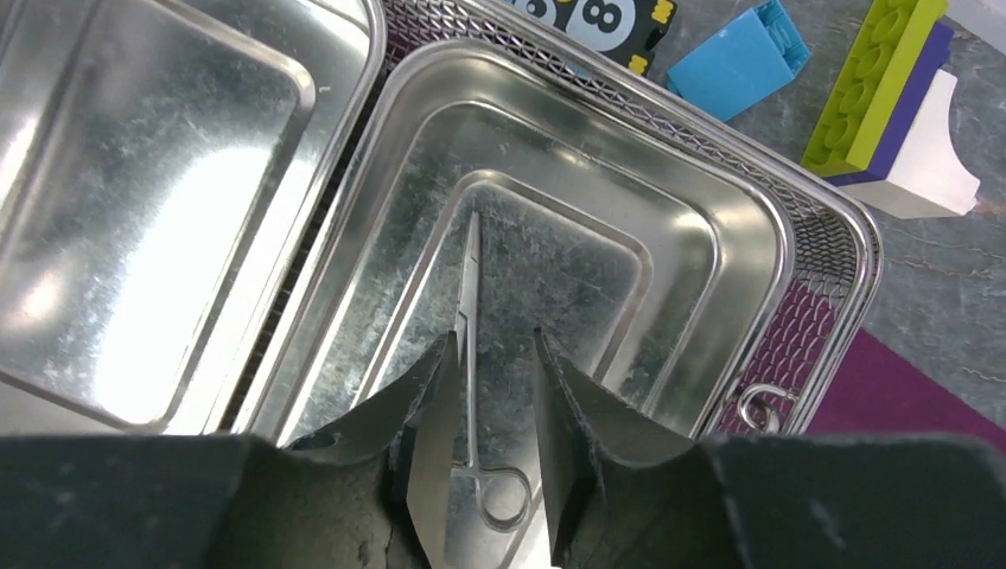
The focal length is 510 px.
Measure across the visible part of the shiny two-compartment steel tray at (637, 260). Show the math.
Real span: about 15.9 cm
Edge pixels: (322, 228), (702, 426)
Span in pixels = sqrt((702 - 322)^2 + (426 - 228)^2) = 428 px
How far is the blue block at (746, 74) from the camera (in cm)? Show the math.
Real span: about 3.1 cm
Edge pixels: (716, 34), (763, 97)
Span in pixels = sqrt((763 - 716)^2 + (97 - 34)^2) = 79 px
Depth = focal length * real span / span in pixels = 510 * 3.1 / 79 = 20.0 cm
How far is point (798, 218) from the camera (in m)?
0.179
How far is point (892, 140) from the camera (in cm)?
20.4
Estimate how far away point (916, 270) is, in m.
0.242
